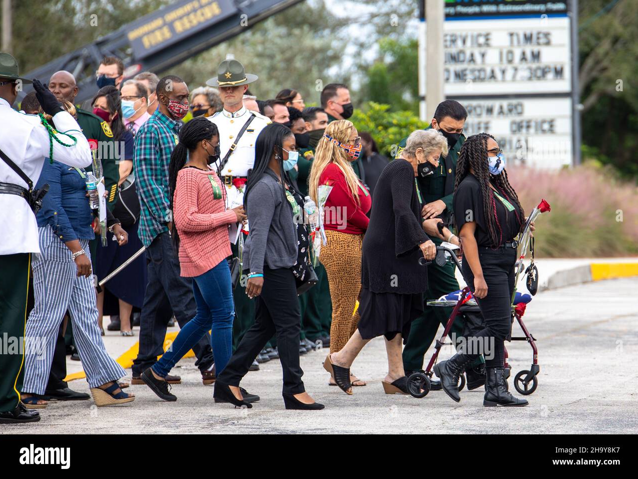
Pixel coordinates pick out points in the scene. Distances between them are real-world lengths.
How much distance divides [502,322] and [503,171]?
100cm

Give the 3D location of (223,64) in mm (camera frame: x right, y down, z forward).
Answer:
(-733, -1348, 8266)

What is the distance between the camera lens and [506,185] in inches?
274

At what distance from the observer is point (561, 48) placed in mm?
20637

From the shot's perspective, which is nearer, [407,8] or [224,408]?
[224,408]

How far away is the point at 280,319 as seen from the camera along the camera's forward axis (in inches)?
265

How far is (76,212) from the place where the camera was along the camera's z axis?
23.0 feet

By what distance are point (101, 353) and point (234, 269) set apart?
1332 mm

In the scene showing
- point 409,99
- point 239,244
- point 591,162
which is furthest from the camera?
point 409,99

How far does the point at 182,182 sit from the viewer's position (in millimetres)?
6852

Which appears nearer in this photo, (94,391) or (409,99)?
(94,391)

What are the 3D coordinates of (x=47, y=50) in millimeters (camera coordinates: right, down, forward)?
(-7338, -5088, 28974)

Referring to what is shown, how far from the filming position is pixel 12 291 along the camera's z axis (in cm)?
619

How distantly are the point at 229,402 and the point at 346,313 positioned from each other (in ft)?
4.34

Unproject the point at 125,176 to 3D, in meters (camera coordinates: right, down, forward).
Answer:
(-1.67, -0.55, 9.27)

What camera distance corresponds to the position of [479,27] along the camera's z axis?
2056 cm

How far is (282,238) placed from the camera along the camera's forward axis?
22.2 ft

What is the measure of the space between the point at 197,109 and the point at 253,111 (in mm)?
1645

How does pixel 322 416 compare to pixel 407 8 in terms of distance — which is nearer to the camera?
pixel 322 416

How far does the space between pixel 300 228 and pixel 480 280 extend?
1.23 metres

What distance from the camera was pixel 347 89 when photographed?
10.3m

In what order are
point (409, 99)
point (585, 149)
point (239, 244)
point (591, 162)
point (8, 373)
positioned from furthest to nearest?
point (409, 99)
point (585, 149)
point (591, 162)
point (239, 244)
point (8, 373)

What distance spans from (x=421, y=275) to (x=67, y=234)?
2347 mm
